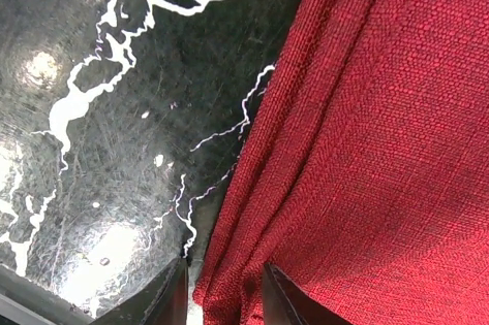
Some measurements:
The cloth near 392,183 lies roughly 6.6 centimetres from the fingertips.
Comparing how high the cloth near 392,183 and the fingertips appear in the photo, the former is higher.
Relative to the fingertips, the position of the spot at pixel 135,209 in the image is higher.
